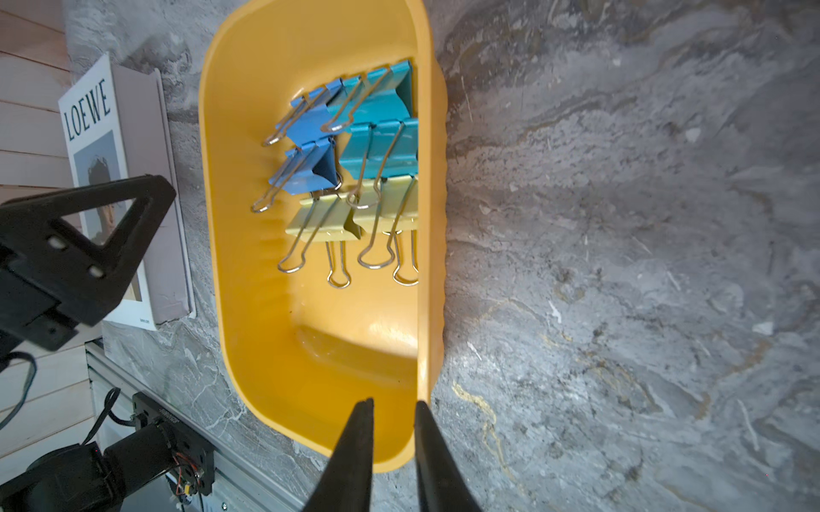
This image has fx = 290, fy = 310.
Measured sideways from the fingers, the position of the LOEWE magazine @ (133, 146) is 27.5 cm to the left.
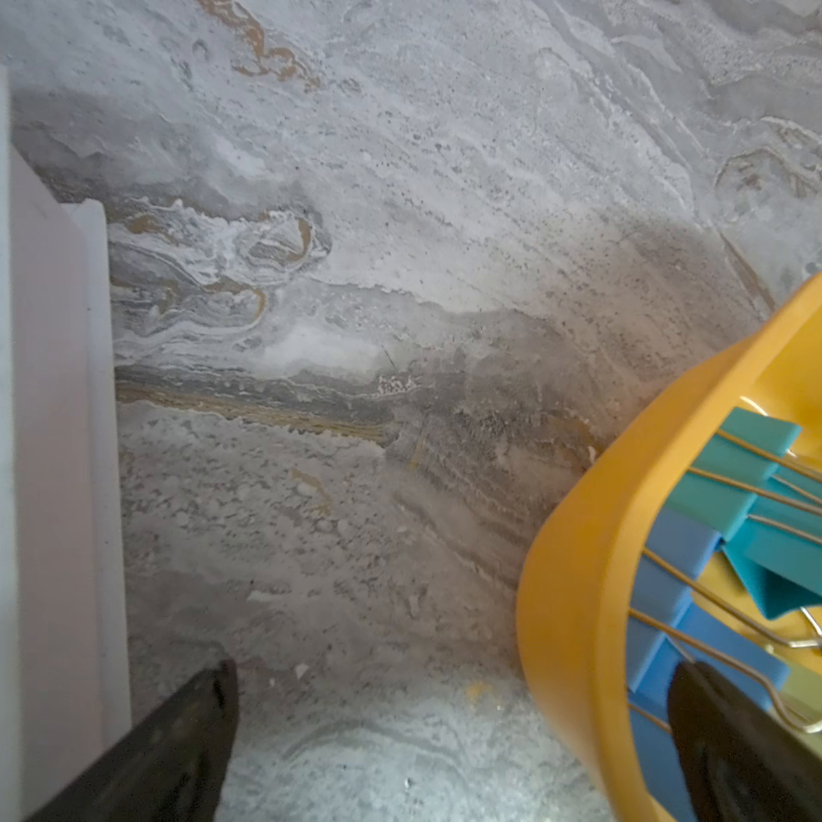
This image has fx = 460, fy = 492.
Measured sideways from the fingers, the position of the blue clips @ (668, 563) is 6.0 cm to the right.
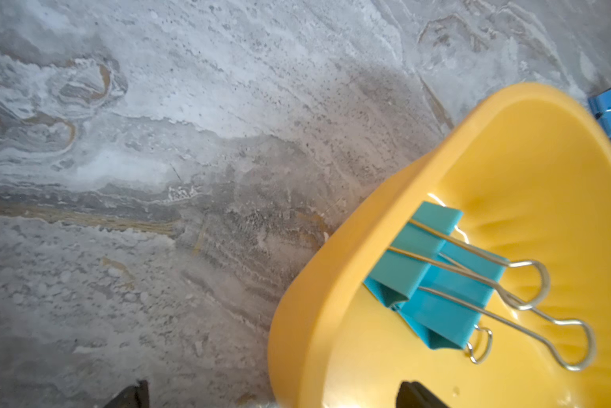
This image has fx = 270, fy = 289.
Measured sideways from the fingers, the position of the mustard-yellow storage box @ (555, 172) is 11.0 cm to the right.
